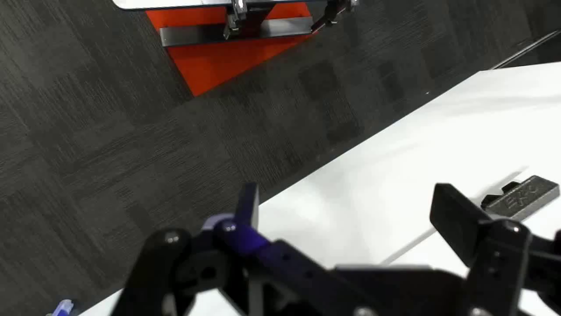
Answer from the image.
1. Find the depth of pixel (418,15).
roughly 1.49 m
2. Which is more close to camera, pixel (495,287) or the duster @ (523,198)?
pixel (495,287)
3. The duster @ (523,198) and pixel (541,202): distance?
roughly 0.03 m
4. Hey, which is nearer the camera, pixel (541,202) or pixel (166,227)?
pixel (541,202)
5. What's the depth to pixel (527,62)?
roughly 1.69 m
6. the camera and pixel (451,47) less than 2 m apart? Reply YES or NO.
YES
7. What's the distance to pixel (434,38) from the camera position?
roughly 1.53 m
